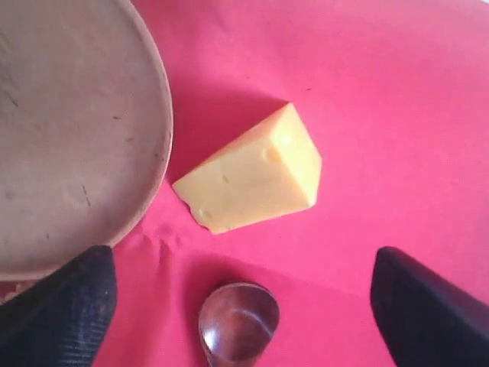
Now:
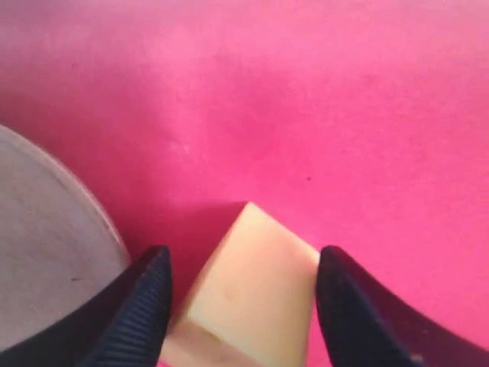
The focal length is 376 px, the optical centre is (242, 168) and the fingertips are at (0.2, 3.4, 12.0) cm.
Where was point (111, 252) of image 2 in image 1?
[157, 103]
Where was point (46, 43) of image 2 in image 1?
out of view
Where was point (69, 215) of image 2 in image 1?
[128, 63]
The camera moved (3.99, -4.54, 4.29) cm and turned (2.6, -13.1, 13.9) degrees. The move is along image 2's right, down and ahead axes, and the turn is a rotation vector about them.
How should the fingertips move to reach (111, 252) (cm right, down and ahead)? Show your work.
Match in image 1: (157, 103)
Lens distortion: small
Without the rotation = (157, 103) rotated by (-2.6, 13.1, -13.9) degrees = (233, 133)
Disparity in x = 233 - 111 = 122 px
Pixels from centre = 233 - 242 = -9 px
Depth = (focal length * move right - pixels from centre * move ahead) / disparity = (376 * 3.99 - (-9) * 4.29) / 122 = (1500.24 - (-38.61)) / 122 = 1538.85 / 122 = 12.6 cm
Right of the camera = (x - centre x) * depth / focal length = (111 - 242) * 12.6 / 376 = -4.4 cm
Down from the camera = (y - centre y) * depth / focal length = (252 - 168) * 12.6 / 376 = 2.8 cm
Offset = (right, down, depth) - fingertips = (-4.4, 2.8, 12.6) - (0.2, 3.4, 12.0) = (-4.6, -0.6, 0.6) cm
Is that point where the fingertips would close? maybe
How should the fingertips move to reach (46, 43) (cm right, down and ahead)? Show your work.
Match in image 1: out of view, so can't triangulate
Depth by eye ~ 12.1 cm
Right of the camera = (x - centre x) * depth / focal length = (46 - 242) * 12.1 / 376 = -6.3 cm
Down from the camera = (y - centre y) * depth / focal length = (43 - 168) * 12.1 / 376 = -4.0 cm
Offset = (right, down, depth) - fingertips = (-6.3, -4.0, 12.1) - (0.2, 3.4, 12.0) = (-6.5, -7.4, 0.1) cm
Is that point where the fingertips would close? no
